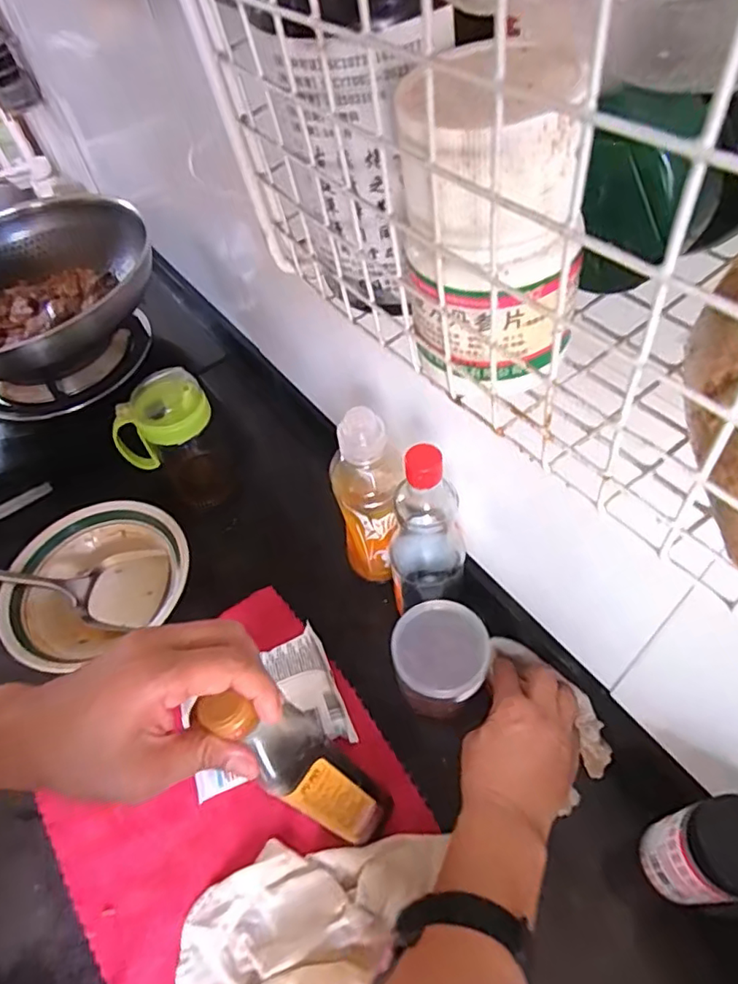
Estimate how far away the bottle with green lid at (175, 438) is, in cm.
68.4
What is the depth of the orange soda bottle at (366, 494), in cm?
54.3
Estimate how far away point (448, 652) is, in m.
0.49
